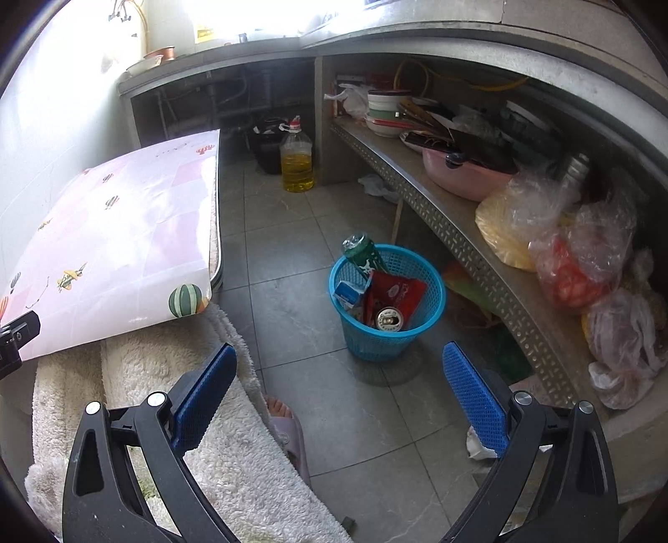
Report the point-to-point distance between the red packet located at (397, 293) and the grey tiled floor located at (292, 259). Report lengths in cm.
44.4 centimeters.
Report the point-to-point distance between the blue basket located at (390, 338) and the green bottle located at (363, 253). Report lengths in cm.
18.0 centimeters.
Report the point-to-point distance between the metal shelf located at (455, 234) and point (185, 252). Report lengths in cm.
44.6 centimeters.
Report the point-to-point distance between point (218, 459) and the pink basin located at (464, 176). Report lengths in cm.
58.8 centimeters.
Report the point-to-point distance between the pale slipper located at (288, 426) and point (234, 166). Report lengths in cm.
149.8 centimeters.
Report the point-to-point distance between point (417, 471) and point (132, 237). Report lengths in cm.
70.7 centimeters.
Say which is more distant from the camera: the grey tiled floor located at (292, 259) or the green bottle located at (363, 253).
The grey tiled floor.
Who is nearer to the camera, the red packet located at (397, 293) or the metal shelf located at (455, 234)?
The metal shelf.
